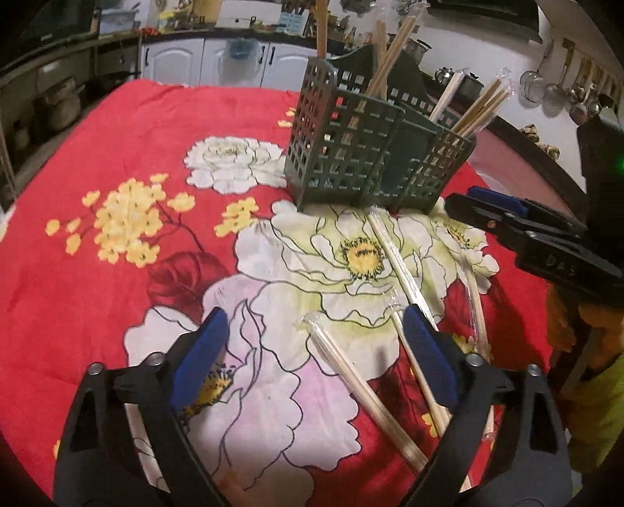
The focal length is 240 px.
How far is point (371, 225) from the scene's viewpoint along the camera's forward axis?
0.689 ft

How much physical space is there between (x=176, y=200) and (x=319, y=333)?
0.493 ft

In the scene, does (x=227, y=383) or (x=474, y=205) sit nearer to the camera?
(x=227, y=383)

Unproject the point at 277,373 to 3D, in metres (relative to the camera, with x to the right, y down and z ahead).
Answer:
(-0.018, 0.066, 0.113)

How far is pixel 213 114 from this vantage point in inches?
11.47

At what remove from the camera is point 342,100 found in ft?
0.47

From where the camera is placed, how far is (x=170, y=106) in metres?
0.29

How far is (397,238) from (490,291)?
0.13 meters

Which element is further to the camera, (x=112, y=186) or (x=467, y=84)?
(x=467, y=84)

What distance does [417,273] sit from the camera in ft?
0.61

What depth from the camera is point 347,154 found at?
0.18 metres

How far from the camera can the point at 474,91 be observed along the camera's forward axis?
2.564ft

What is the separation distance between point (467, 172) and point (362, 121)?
391 millimetres

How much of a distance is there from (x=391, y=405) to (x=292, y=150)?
22.0 centimetres

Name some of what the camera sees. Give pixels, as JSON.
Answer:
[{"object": "flowered cloth", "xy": [98, 156]}]

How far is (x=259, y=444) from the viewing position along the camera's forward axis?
8.5 centimetres

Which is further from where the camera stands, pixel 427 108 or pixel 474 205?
pixel 427 108

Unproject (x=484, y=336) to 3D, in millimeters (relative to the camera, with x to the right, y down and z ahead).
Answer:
(153, 78, 160)
